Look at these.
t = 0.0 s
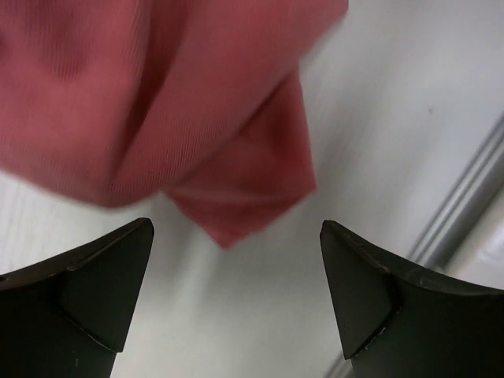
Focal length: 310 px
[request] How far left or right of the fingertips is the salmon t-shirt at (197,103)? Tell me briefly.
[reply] 1.6 cm to the left, more or less.
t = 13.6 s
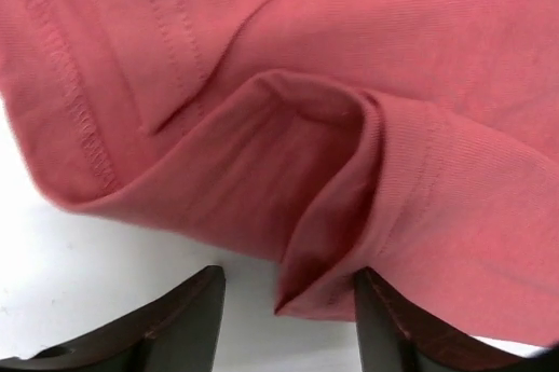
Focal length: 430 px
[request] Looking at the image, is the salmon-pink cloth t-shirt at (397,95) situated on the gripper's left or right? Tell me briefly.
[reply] From what I can see, right.
